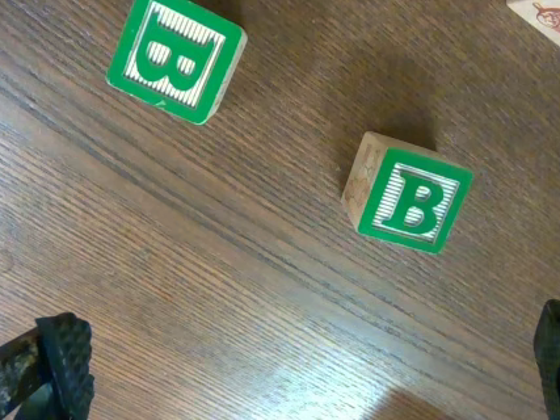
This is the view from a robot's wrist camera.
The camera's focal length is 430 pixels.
* **the block at column 181, row 45 real width (centimetres):** 3.2
* **camera range to the block at column 181, row 45 (centimetres):** 12.0
